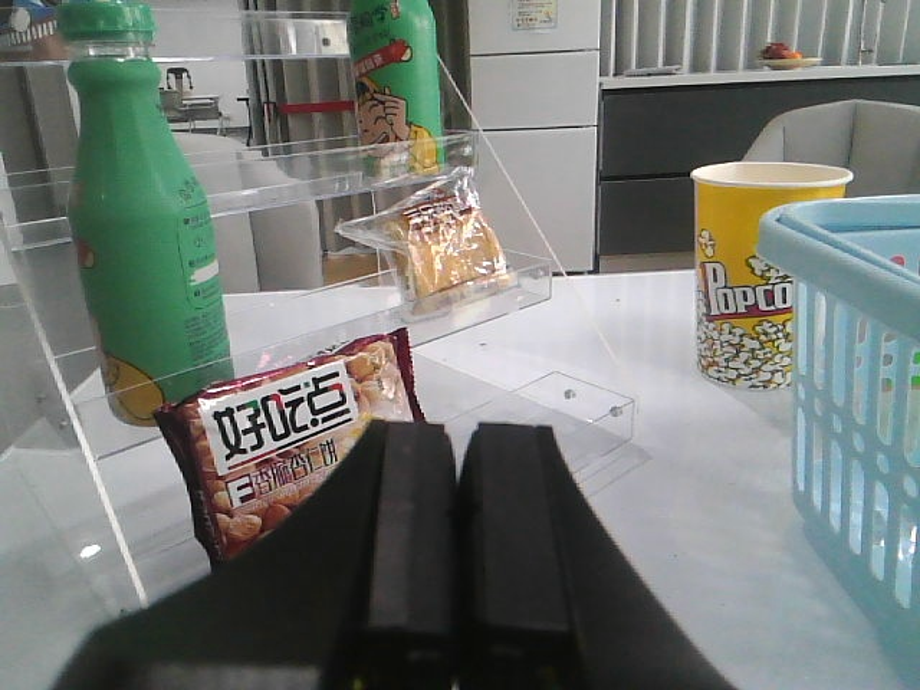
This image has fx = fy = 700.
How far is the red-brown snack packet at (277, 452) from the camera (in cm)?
37.3
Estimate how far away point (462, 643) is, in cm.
7.4
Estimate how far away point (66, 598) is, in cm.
39.3
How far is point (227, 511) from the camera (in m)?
0.338
